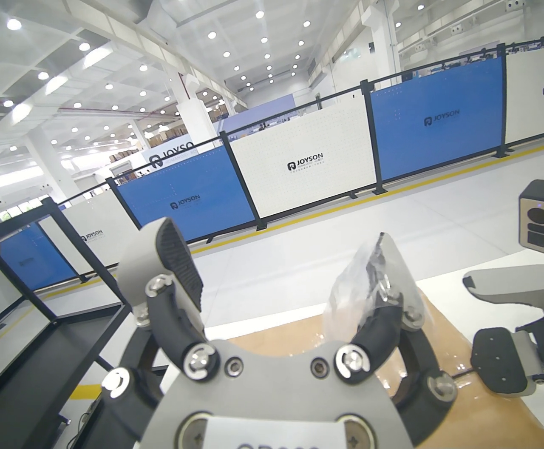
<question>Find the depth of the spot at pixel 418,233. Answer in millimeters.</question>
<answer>1577 mm</answer>
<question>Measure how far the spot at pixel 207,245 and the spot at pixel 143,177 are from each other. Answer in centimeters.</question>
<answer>109.5 cm</answer>
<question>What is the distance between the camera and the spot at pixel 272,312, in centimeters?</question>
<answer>136.2 cm</answer>
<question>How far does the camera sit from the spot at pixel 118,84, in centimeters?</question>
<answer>368.2 cm</answer>
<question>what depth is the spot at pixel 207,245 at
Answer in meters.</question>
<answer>2.631 m</answer>
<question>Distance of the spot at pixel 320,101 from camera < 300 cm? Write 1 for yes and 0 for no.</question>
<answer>1</answer>
